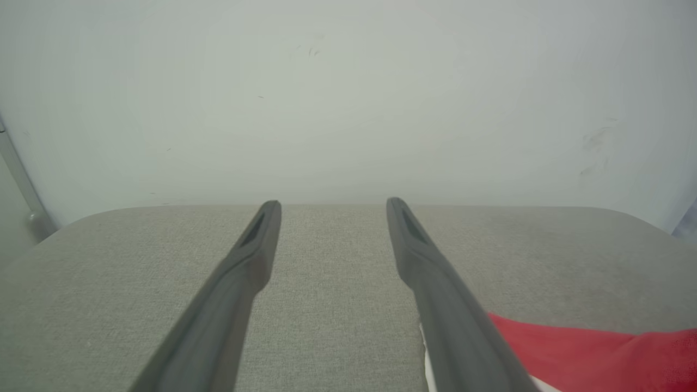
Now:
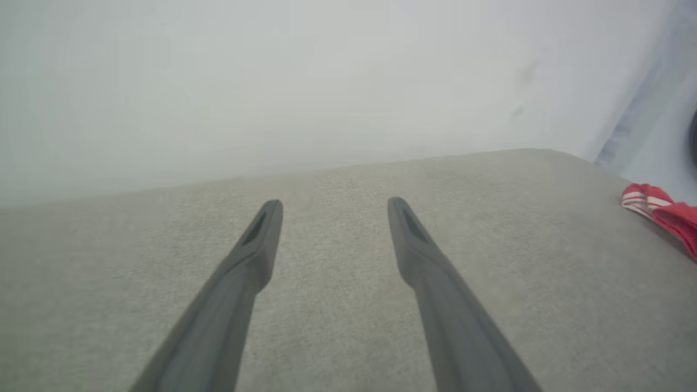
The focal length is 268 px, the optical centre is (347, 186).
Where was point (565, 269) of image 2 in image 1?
[602, 303]
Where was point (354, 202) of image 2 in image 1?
[433, 232]
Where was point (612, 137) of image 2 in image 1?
[695, 204]
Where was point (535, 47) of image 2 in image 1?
[604, 115]
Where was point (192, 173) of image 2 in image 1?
[302, 197]
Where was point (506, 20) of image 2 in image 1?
[575, 93]
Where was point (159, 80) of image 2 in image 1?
[296, 130]
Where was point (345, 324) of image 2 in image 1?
hidden
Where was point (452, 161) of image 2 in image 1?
[516, 210]
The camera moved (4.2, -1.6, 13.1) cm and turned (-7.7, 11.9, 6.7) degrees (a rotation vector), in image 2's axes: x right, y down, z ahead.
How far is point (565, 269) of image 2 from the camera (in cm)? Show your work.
Match in image 1: (602, 303)
Lens distortion: too large to triangulate
Estimated depth ~ 23.9 cm
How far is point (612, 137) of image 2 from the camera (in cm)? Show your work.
Match in image 1: (695, 204)
Lens distortion: too large to triangulate
Estimated depth ~ 89.7 cm
